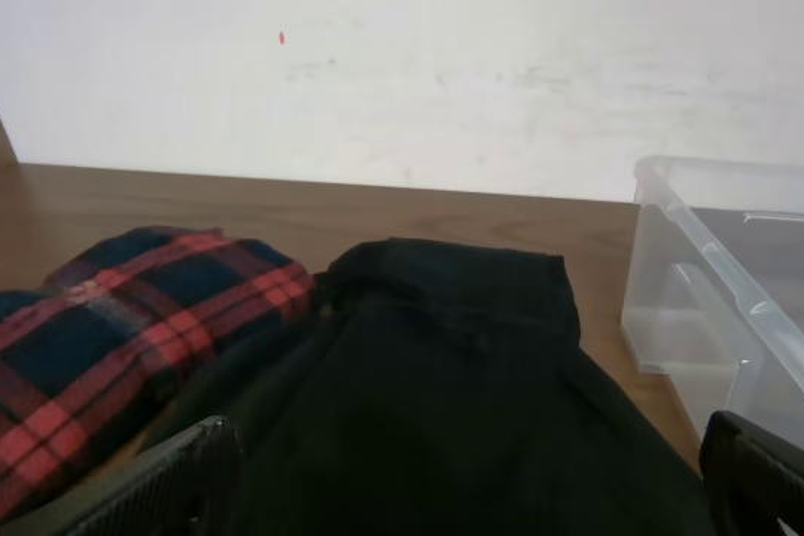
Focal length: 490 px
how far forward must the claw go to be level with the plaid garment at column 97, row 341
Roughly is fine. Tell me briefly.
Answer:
Approximately 0.15 m.
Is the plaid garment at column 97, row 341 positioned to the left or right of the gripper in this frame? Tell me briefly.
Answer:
Left.
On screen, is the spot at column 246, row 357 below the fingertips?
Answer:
No.
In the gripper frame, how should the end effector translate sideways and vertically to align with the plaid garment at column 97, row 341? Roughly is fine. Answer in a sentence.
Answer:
Move 0.20 m left and 0.08 m down.
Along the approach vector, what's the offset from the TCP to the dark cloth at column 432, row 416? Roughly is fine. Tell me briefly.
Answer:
0.13 m in the pointing direction.
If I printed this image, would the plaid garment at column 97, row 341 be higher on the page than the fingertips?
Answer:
Yes.
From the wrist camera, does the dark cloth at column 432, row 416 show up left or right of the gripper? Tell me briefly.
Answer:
My answer: left.
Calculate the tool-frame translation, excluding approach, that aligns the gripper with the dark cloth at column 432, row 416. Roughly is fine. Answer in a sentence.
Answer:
The gripper should go 0.01 m left and 0.11 m down.
